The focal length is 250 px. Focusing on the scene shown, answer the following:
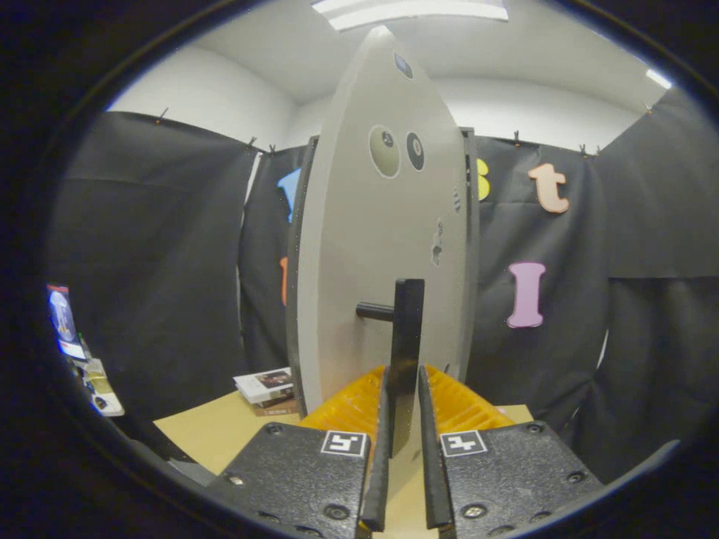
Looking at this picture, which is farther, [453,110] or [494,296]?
[453,110]

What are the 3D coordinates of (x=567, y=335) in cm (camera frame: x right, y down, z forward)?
(96.0, 35.6, 80.4)

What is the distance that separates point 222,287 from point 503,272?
1421 millimetres

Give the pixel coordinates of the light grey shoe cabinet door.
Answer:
[371,247]

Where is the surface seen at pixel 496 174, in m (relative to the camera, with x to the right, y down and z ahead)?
(0.651, -0.551, 0.987)

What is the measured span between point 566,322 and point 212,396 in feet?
6.263

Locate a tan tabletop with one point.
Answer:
[214, 430]

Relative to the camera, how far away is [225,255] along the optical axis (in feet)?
4.014

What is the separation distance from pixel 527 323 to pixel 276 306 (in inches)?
48.20

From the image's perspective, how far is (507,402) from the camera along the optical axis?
878 mm

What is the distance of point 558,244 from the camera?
33.49 inches

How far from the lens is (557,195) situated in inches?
33.83

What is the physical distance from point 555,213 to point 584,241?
8.71 inches

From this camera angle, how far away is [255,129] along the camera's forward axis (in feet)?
4.518

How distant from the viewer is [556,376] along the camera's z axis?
31.39 inches

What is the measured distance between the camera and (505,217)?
37.87 inches

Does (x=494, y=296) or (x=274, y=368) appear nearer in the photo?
(x=494, y=296)

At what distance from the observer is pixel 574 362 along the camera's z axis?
765mm
